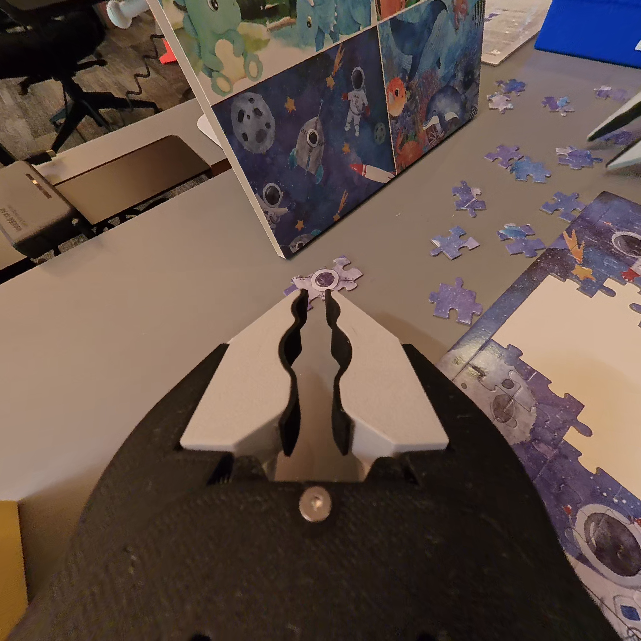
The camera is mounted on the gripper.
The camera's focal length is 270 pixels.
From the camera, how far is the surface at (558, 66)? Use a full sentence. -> The distance from the camera to the surface at (558, 66) is 14.3 inches.
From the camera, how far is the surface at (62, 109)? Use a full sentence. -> The distance from the camera to the surface at (62, 109) is 66.9 inches.
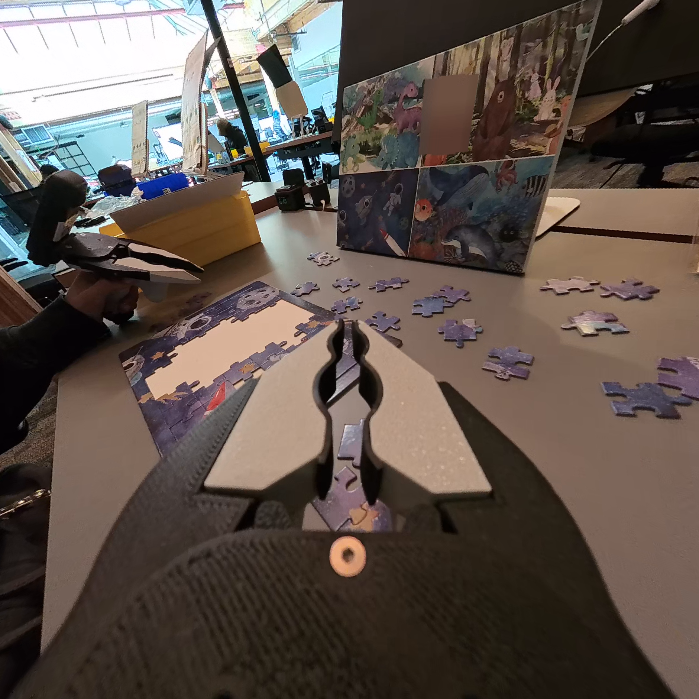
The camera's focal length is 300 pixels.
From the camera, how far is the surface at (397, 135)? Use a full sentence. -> The distance from the camera to the surface at (397, 135) is 15.5 inches.
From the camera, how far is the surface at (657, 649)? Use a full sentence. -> The distance from the camera to the surface at (657, 649) is 4.4 inches.
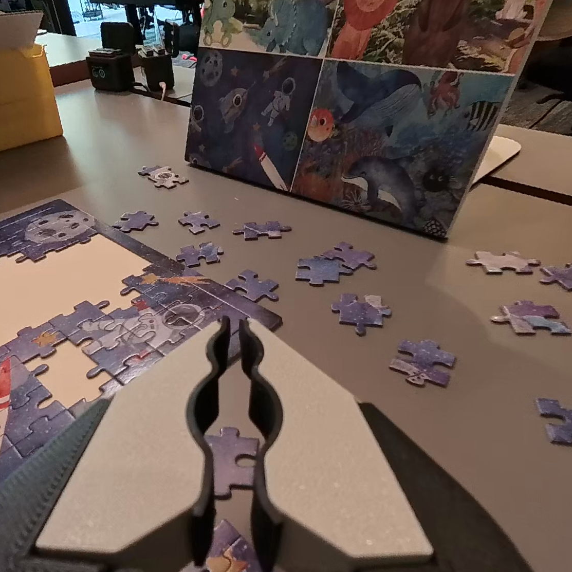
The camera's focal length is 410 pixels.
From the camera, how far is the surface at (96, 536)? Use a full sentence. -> The distance from the camera to the surface at (96, 536) is 2.2 inches.
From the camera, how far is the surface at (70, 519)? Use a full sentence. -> The distance from the camera to the surface at (70, 519) is 2.3 inches.
